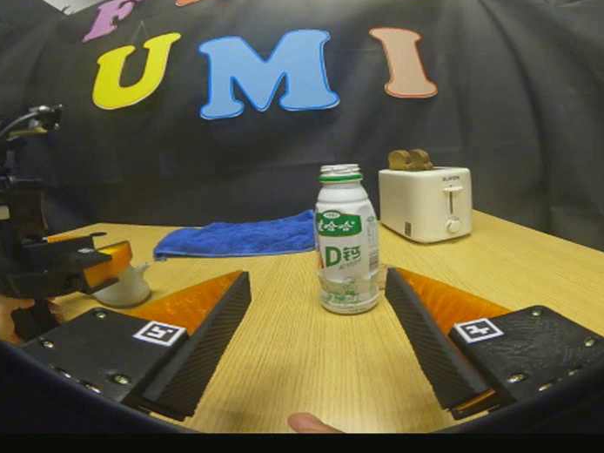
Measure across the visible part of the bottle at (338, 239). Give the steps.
Actual size ≈ 5.5 cm
Endpoints: (316, 241), (376, 237)
Apparent size = √((376 − 316)² + (241 − 237)²) = 60 px
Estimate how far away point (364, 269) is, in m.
0.230
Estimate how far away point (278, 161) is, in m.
0.630
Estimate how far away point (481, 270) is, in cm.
27.0
